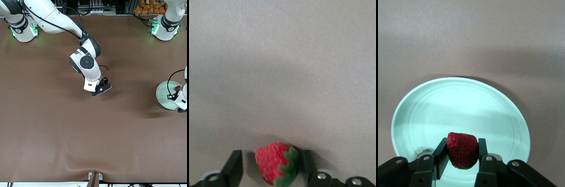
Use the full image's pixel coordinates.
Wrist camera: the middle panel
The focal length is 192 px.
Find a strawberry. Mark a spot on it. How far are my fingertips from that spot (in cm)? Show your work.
Where the fingertips would meet: pixel (272, 158), depth: about 16.4 cm
Strawberry: pixel (274, 165), depth: about 13.0 cm
Forward = object depth - fingertip depth = 13.0 - 16.4 = -3.4 cm
Right of the fingertips: about 0.3 cm
Down from the fingertips: about -0.8 cm
Total distance = sqrt(forward^2 + right^2 + down^2) = sqrt((-3.4)^2 + 0.3^2 + (-0.8)^2) = 3.5 cm
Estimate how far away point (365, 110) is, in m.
0.141
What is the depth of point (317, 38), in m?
0.144
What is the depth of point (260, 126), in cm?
15.4
